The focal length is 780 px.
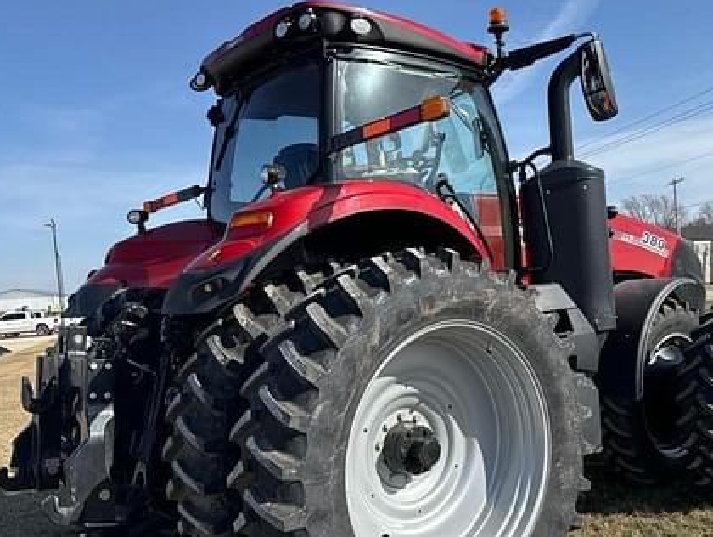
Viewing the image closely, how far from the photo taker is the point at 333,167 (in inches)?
136

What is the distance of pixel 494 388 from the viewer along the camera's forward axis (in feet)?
10.6

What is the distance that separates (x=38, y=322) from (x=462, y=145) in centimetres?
4856

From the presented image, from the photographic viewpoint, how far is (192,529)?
2.55 m

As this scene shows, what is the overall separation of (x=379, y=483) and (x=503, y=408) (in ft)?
2.12

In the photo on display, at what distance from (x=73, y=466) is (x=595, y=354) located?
252cm

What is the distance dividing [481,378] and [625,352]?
145 cm

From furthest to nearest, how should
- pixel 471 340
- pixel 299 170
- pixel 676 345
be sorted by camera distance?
1. pixel 676 345
2. pixel 299 170
3. pixel 471 340

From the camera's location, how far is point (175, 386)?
304 cm

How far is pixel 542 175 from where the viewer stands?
165 inches

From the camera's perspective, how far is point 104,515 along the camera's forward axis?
301cm

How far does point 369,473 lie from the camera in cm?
293

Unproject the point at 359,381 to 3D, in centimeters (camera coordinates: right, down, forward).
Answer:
(1, 37, 255)

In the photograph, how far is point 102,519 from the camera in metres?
3.01

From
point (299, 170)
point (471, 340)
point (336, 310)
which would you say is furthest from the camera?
point (299, 170)

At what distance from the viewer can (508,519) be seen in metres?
3.08

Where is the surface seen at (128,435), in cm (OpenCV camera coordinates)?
(-92, 68, 318)

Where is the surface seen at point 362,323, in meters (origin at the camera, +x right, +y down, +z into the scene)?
(0.02, 0.18, 2.56)

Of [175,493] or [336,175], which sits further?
[336,175]

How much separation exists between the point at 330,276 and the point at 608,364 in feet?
7.22

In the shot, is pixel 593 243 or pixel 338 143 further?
pixel 593 243

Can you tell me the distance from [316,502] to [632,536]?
225 cm

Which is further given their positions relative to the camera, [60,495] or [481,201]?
[481,201]
